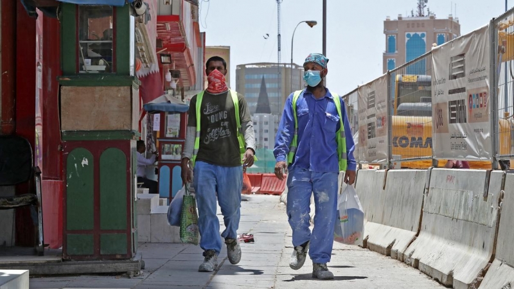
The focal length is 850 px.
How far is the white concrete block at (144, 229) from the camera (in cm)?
1080.5
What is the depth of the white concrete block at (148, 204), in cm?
1071.1
